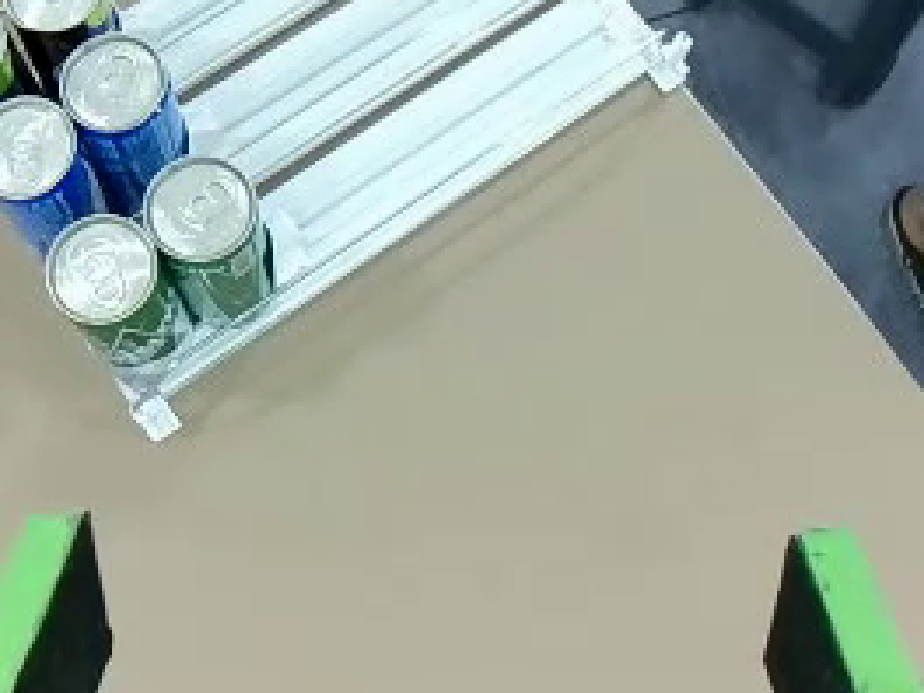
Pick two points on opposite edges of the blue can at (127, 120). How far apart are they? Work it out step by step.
True span ≈ 4.8 cm
Endpoints: (82, 138), (176, 102)
Apparent span = √((176 − 82)² + (138 − 102)²) = 101 px
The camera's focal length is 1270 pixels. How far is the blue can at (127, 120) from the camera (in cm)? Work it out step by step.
Distance from the camera = focal length × true span / apparent span = 1270 × 4.8 / 101 = 60.4 cm
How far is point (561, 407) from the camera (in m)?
0.68
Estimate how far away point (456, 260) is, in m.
0.71
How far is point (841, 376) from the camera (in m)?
0.69
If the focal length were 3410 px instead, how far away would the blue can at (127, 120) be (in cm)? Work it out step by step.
Distance from the camera = focal length × true span / apparent span = 3410 × 4.8 / 101 = 162.1 cm
